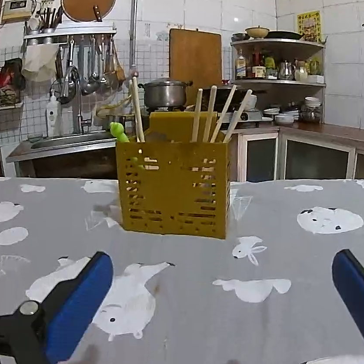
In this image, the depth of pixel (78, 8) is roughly 135.6 cm.
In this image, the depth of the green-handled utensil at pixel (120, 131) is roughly 34.9 cm.
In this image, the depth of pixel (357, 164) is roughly 114.9 cm.
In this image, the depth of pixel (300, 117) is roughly 190.7 cm.
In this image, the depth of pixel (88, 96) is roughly 153.1 cm.
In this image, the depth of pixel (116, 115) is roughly 166.1 cm.
